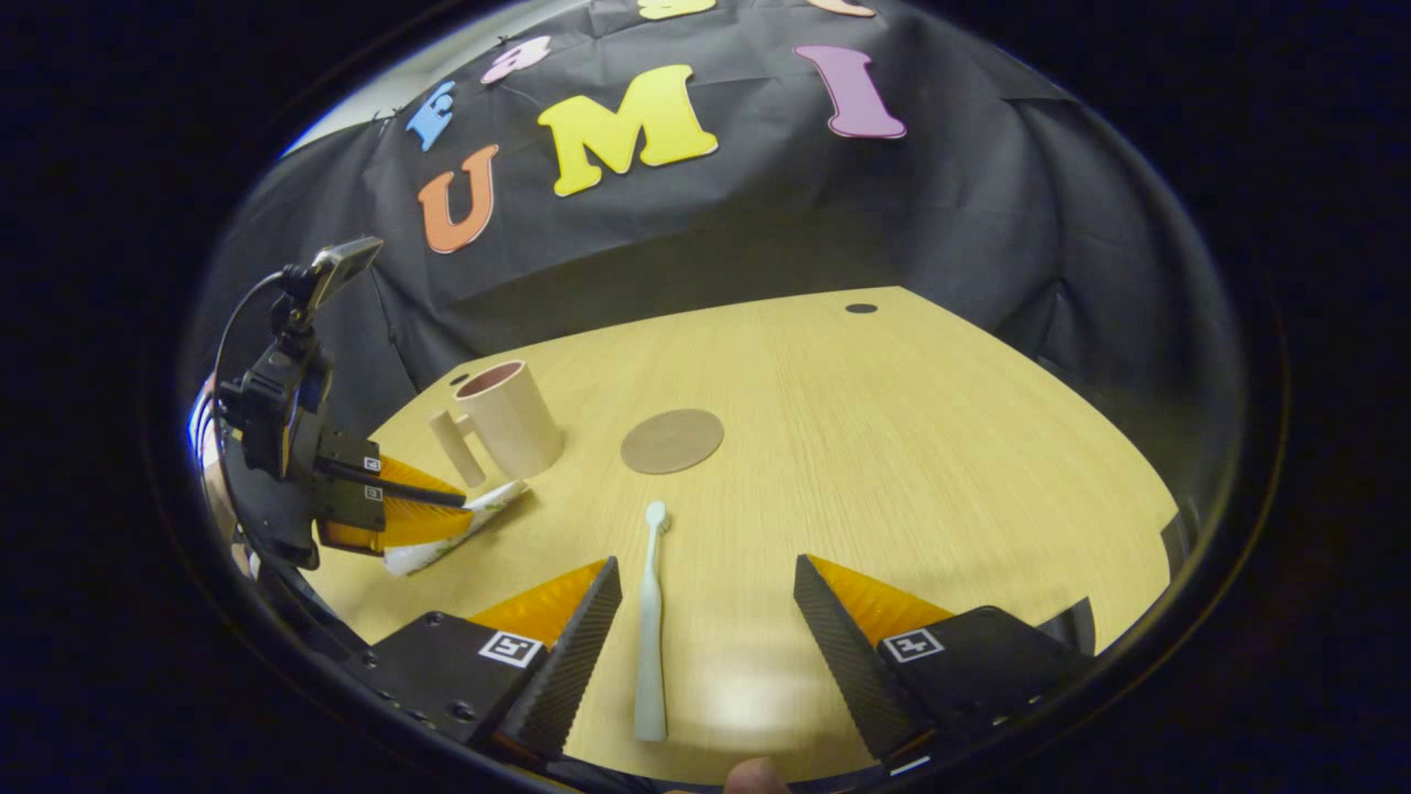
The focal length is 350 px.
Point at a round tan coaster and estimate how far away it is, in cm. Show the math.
Location: (674, 439)
Edges: (622, 456), (722, 427)
Apparent size = sqrt((722 - 622)**2 + (456 - 427)**2) = 104 px
Real size ~ 9.0 cm
Depth = focal length * real size / apparent size = 350 * 9.0 / 104 = 30.3 cm
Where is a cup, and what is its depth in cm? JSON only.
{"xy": [507, 417], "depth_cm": 25.4}
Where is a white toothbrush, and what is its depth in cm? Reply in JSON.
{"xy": [648, 646], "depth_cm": 13.2}
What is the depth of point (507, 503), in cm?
25.5
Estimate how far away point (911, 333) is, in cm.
39.8
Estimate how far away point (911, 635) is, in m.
0.063
